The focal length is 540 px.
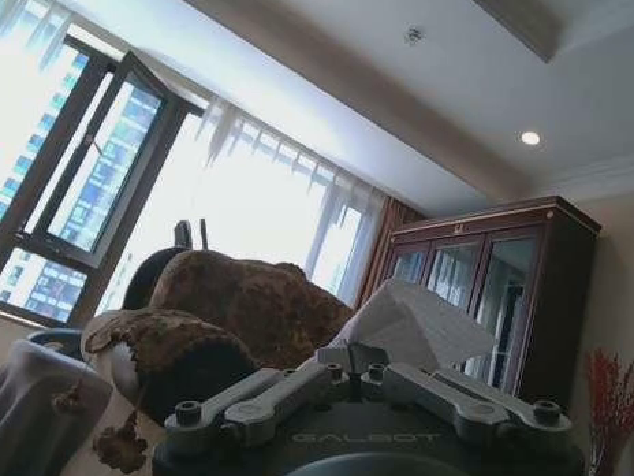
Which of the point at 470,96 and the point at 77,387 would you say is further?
the point at 470,96

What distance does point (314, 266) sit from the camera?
4.057 metres

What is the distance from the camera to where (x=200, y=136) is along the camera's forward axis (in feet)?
12.379

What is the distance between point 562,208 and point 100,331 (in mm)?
2513

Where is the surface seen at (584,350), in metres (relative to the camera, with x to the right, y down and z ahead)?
(1.461, 0.617, 2.901)

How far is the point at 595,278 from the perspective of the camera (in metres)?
3.036

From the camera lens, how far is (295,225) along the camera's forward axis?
4.040m

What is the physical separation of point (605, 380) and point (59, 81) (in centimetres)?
360.9

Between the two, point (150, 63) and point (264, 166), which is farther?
point (264, 166)

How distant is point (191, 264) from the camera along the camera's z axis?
1.692 meters

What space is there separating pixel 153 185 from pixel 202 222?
1.184 meters

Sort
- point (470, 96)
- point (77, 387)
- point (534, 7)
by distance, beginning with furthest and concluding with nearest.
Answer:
point (470, 96) → point (534, 7) → point (77, 387)

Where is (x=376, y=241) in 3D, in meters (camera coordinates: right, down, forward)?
(0.476, 0.026, 4.300)

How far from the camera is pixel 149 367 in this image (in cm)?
98.6

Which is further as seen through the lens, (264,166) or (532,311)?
(264,166)

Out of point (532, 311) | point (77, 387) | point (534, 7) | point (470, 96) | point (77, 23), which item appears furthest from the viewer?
point (77, 23)

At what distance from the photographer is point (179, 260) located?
1.699m

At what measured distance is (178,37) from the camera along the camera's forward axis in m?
3.150

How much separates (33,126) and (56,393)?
2136 millimetres

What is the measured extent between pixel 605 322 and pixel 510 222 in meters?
0.756

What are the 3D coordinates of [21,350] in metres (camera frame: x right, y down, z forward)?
(-1.018, 0.388, 1.839)

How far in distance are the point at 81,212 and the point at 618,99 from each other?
3.212 meters

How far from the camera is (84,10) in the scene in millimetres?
3224
